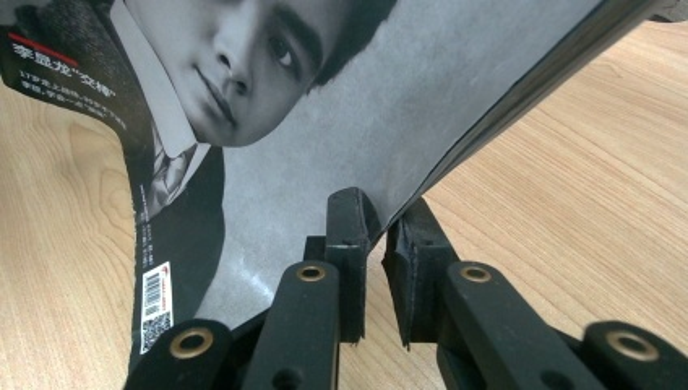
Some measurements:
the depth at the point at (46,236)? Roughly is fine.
0.19 m
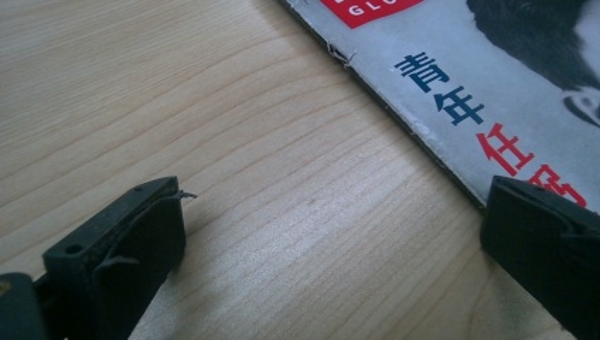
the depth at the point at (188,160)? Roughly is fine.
0.11 m
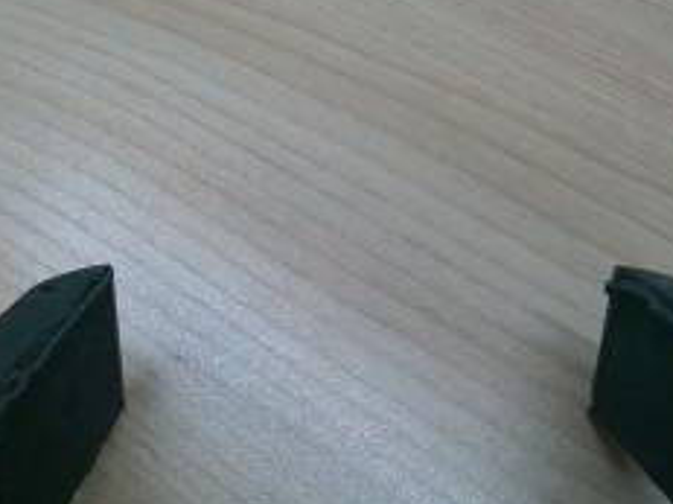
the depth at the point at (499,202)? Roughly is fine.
0.13 m
